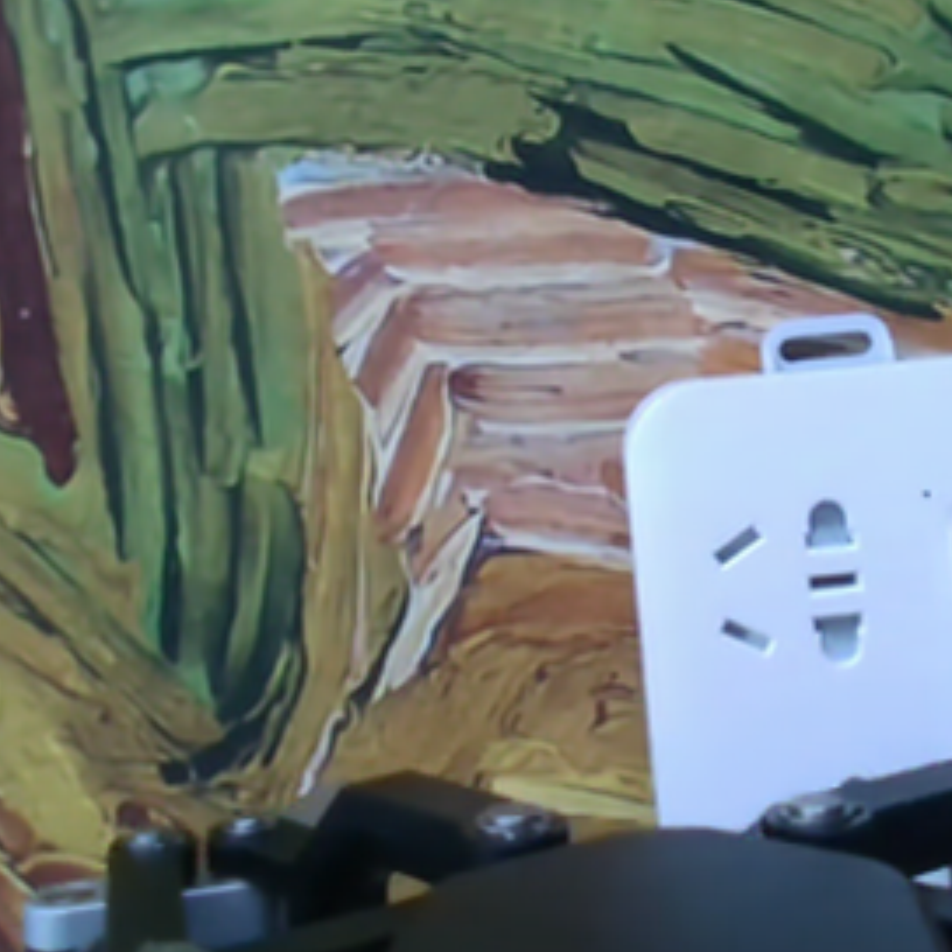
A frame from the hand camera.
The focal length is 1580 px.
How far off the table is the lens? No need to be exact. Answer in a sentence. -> The camera is 264 millimetres above the table.
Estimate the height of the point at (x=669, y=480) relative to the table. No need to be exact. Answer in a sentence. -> The point at (x=669, y=480) is 30 millimetres above the table.
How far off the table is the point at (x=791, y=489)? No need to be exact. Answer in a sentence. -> The point at (x=791, y=489) is 30 millimetres above the table.
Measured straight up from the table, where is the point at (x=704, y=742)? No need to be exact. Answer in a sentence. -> Measured up from the table, the point at (x=704, y=742) is at 31 millimetres.
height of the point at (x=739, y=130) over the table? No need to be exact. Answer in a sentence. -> Relative to the table, the height of the point at (x=739, y=130) is 0 millimetres.
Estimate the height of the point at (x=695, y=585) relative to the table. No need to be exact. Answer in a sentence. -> Relative to the table, the height of the point at (x=695, y=585) is 30 millimetres.
